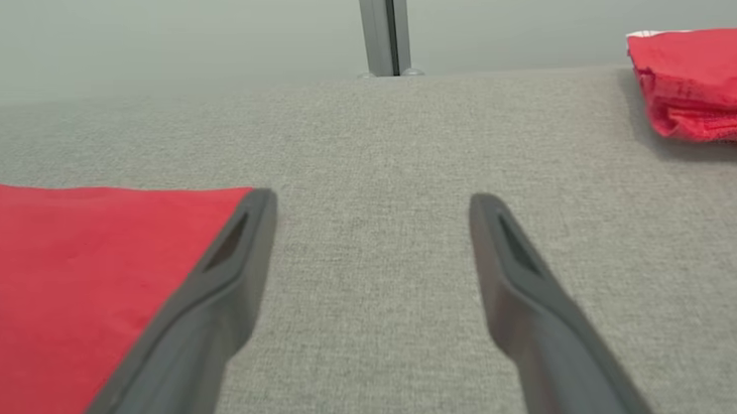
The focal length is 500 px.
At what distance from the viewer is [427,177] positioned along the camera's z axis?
0.280 meters

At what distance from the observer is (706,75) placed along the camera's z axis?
263 mm

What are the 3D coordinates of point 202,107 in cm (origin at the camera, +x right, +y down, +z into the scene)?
(-14.0, -8.5, 41.3)

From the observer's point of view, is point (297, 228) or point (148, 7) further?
point (148, 7)

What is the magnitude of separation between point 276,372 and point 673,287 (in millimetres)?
164

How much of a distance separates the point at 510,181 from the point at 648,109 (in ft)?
0.313

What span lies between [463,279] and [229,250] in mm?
145

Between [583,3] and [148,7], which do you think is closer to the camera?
[583,3]

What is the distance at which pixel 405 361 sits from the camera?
191mm

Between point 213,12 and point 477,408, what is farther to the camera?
point 213,12

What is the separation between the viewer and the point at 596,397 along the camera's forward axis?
6.4 cm

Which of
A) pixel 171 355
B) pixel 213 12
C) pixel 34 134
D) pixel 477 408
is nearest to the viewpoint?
pixel 171 355

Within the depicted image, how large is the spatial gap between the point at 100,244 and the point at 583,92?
32.5 cm

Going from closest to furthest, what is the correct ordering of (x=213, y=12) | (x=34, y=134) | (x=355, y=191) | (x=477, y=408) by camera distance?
(x=477, y=408)
(x=355, y=191)
(x=34, y=134)
(x=213, y=12)

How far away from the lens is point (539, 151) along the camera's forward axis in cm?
28.8

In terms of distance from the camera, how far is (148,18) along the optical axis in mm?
740

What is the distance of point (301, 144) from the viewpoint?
0.331 meters

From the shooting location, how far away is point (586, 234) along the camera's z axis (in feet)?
0.755

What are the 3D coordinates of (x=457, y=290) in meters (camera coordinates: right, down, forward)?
(0.038, 0.035, 0.213)

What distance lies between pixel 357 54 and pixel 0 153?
1.533ft

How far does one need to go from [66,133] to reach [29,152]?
0.108 feet

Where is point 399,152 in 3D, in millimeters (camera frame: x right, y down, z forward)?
(19, -34, 306)

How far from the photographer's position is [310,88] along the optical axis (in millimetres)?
431
